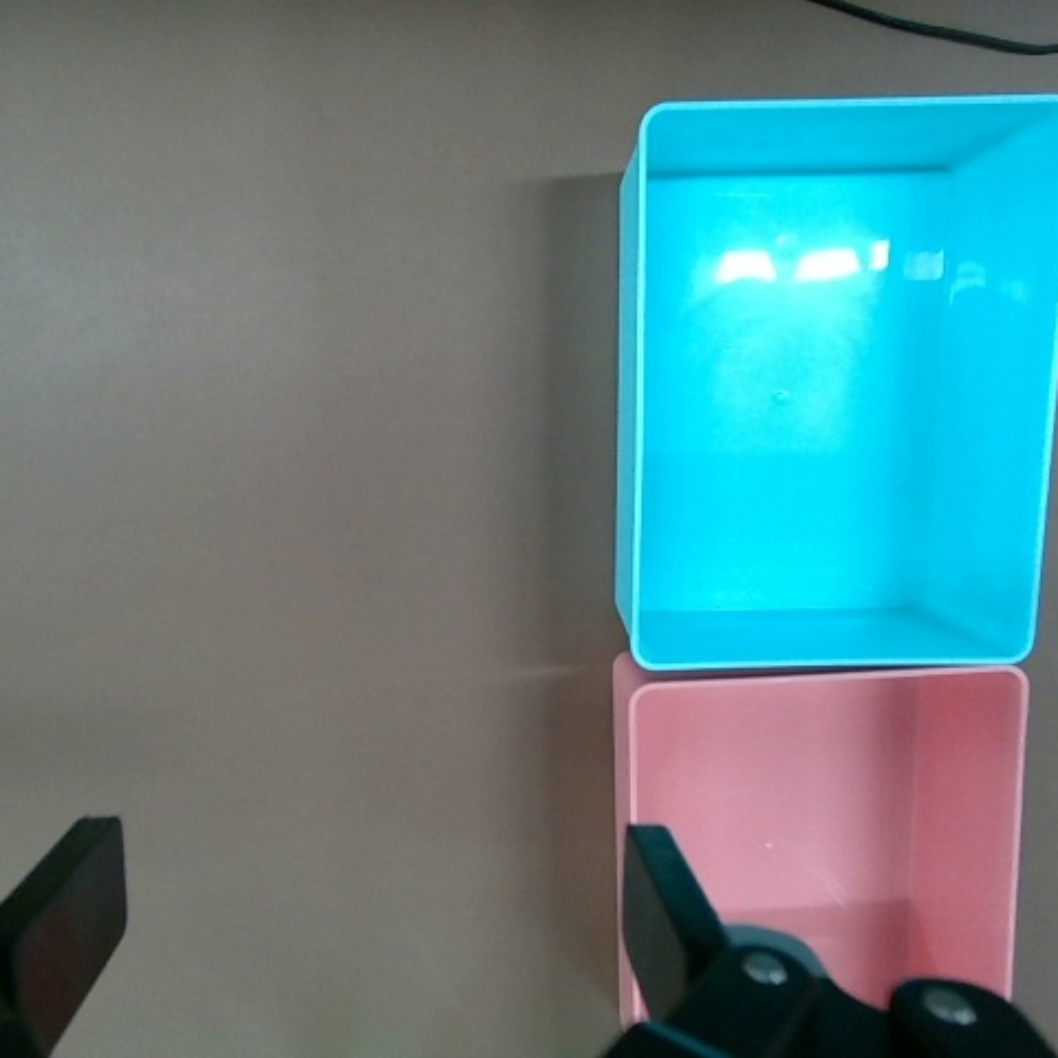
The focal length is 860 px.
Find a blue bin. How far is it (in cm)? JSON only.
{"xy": [845, 276], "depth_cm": 56.9}
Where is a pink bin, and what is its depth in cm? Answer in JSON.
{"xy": [840, 805], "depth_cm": 62.2}
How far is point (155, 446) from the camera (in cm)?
59.1
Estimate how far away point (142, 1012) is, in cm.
65.2
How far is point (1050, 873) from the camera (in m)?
0.63
